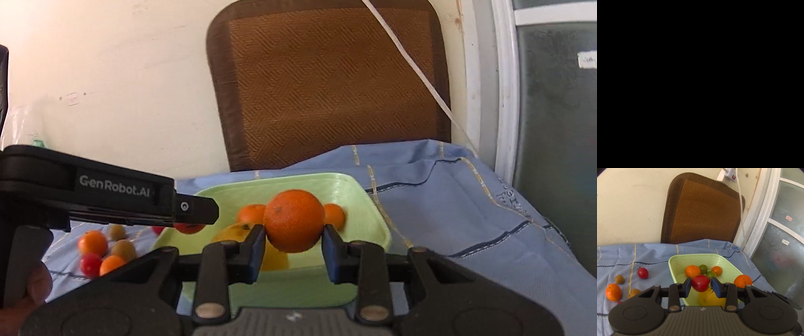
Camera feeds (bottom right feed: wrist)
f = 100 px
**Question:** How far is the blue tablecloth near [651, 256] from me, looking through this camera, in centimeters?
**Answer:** ~28.2 cm

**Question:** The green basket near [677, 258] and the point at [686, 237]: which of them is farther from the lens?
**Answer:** the point at [686, 237]

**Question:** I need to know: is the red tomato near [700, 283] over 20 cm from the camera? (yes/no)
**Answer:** no

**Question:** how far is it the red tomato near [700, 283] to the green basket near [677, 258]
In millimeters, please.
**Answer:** ~118 mm

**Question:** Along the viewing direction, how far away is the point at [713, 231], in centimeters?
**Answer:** ~41.8 cm

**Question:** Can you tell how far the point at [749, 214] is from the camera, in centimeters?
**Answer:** ~47.0 cm

